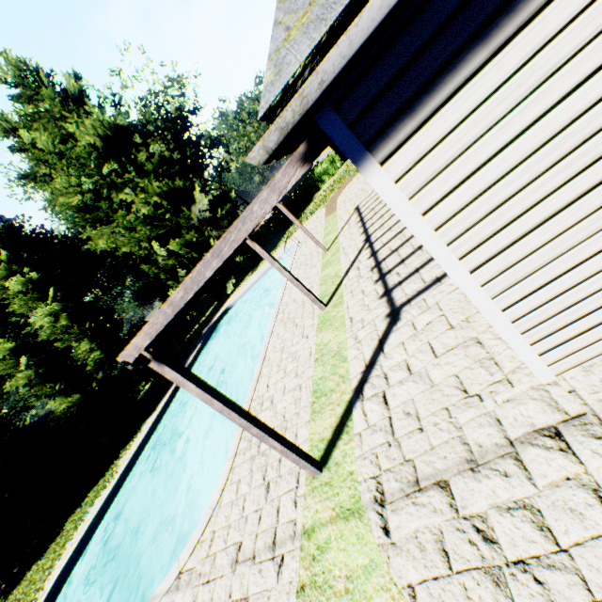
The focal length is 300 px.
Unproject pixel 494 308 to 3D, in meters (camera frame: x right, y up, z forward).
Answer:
(1.69, -0.06, 2.62)

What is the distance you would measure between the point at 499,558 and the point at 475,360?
197cm

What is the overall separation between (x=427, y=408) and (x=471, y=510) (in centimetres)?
120

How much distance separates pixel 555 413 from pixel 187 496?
15.2 meters

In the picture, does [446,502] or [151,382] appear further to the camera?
[151,382]

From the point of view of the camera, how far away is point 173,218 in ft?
80.8

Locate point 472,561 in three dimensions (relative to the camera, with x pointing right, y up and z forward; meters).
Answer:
(1.41, -2.14, 2.48)

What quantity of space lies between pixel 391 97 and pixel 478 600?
3721 mm

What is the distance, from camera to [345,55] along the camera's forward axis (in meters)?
1.56

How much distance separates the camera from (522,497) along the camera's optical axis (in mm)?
2516

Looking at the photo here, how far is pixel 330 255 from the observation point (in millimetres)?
11992

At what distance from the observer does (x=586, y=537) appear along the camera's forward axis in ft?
6.91

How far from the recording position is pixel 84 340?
26.5 meters

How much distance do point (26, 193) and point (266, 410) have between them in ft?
178

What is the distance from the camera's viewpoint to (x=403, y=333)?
518 cm

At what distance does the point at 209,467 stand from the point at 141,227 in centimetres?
2224

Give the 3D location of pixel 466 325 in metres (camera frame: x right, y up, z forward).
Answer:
(2.32, -0.35, 4.23)

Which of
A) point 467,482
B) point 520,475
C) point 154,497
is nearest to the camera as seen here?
point 520,475

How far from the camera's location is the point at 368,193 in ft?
47.1

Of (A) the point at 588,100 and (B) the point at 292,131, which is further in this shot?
(A) the point at 588,100

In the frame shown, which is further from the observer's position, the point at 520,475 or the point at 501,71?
the point at 520,475

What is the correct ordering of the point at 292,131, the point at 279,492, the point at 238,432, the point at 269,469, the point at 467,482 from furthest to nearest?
the point at 238,432 > the point at 269,469 > the point at 279,492 > the point at 467,482 > the point at 292,131

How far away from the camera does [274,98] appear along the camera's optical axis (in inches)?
71.7
